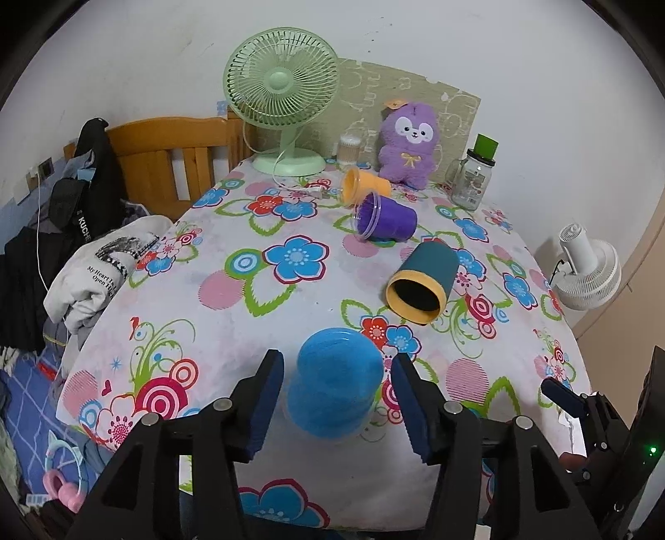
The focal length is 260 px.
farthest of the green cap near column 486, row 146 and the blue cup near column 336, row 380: The green cap.
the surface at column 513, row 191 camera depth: 604mm.
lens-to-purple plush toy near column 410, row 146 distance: 493mm.
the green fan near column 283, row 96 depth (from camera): 350mm.
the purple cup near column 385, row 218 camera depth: 333mm.
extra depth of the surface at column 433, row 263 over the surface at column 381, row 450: 89mm.
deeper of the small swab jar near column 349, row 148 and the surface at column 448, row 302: The small swab jar near column 349, row 148.
